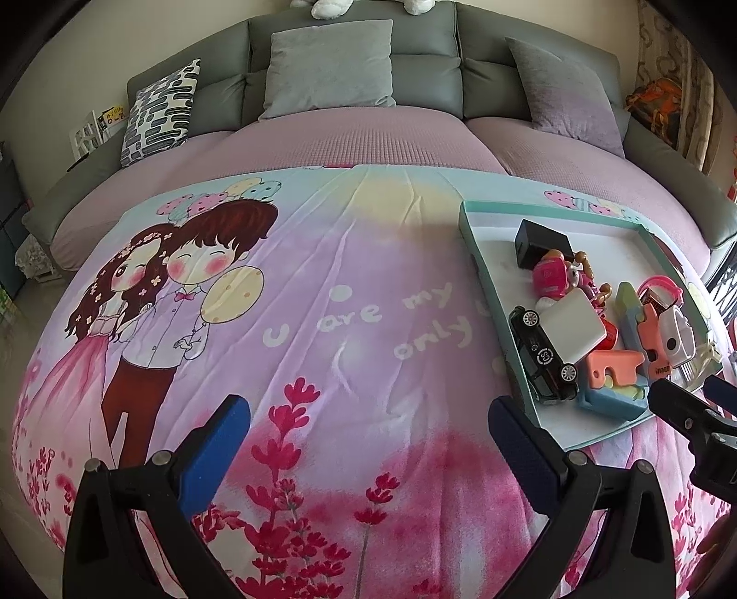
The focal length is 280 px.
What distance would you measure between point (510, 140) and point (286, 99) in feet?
2.051

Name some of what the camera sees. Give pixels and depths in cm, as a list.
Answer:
- cartoon-printed blanket (350,350): 19.6 cm
- grey sofa (426,78): 66.5 cm

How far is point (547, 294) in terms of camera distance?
19.1cm

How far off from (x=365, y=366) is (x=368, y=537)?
0.110 m

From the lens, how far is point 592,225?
0.830 feet

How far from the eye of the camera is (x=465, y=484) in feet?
0.447

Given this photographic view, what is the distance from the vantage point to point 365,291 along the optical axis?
22.8 cm

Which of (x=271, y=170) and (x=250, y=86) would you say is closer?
(x=271, y=170)

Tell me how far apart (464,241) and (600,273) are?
159 millimetres

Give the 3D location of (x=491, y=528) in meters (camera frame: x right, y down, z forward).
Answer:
(0.071, 0.120, 0.116)

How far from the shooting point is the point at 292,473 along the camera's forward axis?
5.69 inches

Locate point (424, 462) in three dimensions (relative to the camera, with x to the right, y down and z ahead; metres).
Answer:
(0.033, 0.084, 0.147)

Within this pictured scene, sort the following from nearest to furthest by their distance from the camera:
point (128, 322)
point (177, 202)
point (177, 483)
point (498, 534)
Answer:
1. point (177, 483)
2. point (498, 534)
3. point (128, 322)
4. point (177, 202)

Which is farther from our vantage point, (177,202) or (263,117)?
(263,117)

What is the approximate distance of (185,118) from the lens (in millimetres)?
694

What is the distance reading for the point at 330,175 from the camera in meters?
0.355

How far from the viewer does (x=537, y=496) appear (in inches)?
2.45

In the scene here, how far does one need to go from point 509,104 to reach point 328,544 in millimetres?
1101
